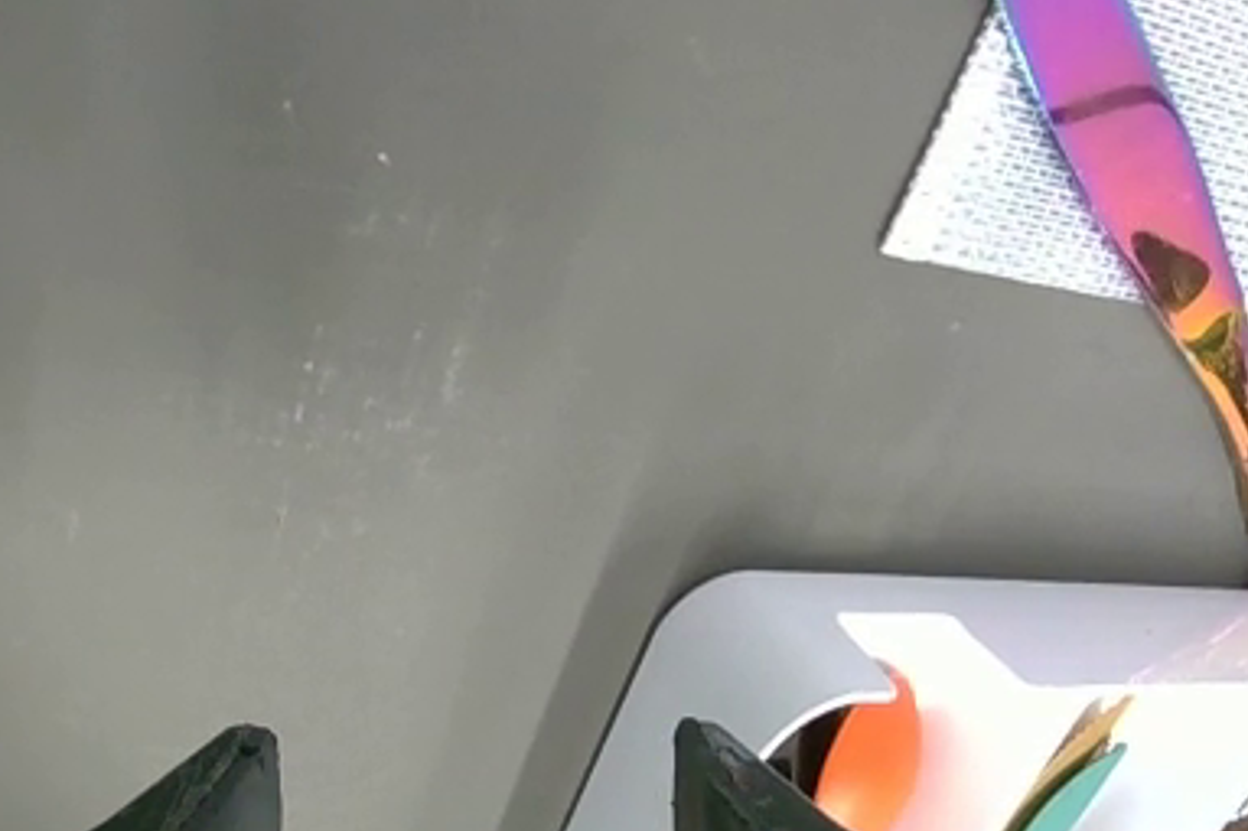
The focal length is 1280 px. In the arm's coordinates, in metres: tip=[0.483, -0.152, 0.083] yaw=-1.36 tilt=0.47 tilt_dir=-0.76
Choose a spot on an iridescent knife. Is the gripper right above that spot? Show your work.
Iridescent knife: pixel (1135, 161)
Spot straight below the gripper: (321, 502)
Error right in the picture: about 0.141 m
Error up in the picture: about 0.037 m
Picture right, in the arm's axes = (cos(yaw), sin(yaw)) = (cos(-1.36), sin(-1.36)) = (0.209, -0.978)
Picture up, in the arm's axes = (-sin(yaw), cos(yaw)) = (0.978, 0.209)
Move = error right * picture right + error up * picture up = 0.141 * (0.209, -0.978) + 0.037 * (0.978, 0.209) = (0.066, -0.130) m
Target = tip + move = (0.483, -0.152) + (0.066, -0.130) = (0.549, -0.282) m
Distance to move = sqrt(0.066^2 + (-0.130)^2) = 0.146 m
Lined up (within 0.02 m)? 0.146 >= 0.02, so no
